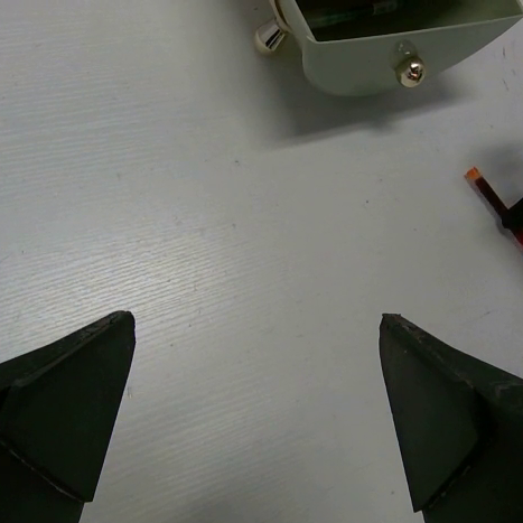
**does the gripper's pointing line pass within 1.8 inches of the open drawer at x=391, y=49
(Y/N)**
N.

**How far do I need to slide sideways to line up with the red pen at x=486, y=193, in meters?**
Right 0.209 meters.

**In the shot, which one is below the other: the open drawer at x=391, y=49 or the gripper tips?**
The gripper tips.

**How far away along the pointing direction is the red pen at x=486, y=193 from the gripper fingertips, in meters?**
0.241 meters.

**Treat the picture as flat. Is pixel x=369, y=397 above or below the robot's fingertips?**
Below.

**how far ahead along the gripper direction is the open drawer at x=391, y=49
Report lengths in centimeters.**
24.8 centimeters.

